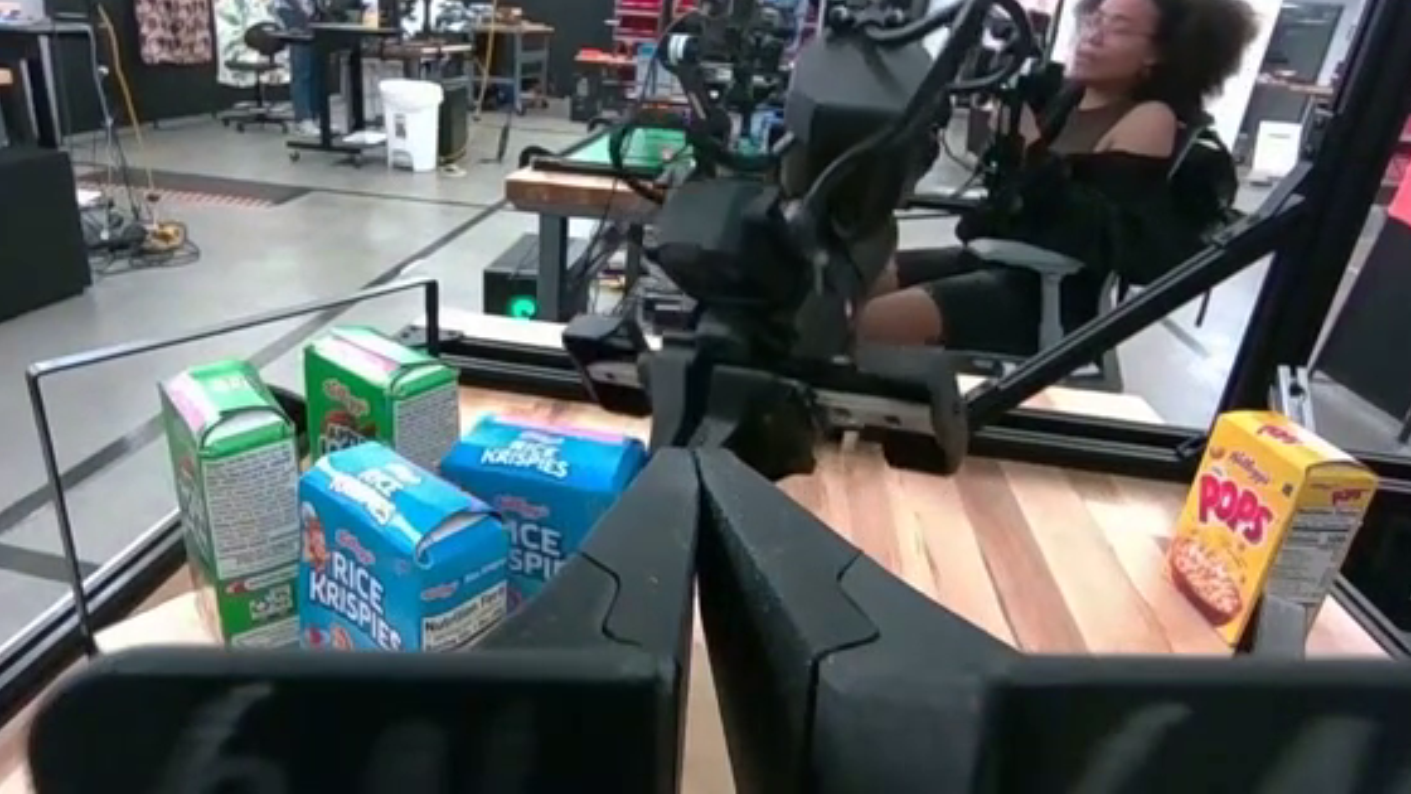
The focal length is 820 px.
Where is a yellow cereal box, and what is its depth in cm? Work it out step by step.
Location: (1281, 495)
Edges: (1217, 626), (1307, 432)
Span in the image = √((1307 - 1217)² + (626 - 432)²) = 214 px
Physical span ≈ 12.7 cm
Depth = focal length · physical span / span in the image = 820 · 12.7 / 214 = 48.7 cm
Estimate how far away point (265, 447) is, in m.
0.32
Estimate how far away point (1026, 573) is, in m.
0.54
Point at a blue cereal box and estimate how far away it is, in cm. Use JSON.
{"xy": [406, 543], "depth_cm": 25.5}
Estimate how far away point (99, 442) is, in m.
2.08
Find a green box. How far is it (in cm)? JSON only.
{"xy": [379, 389], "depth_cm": 36.9}
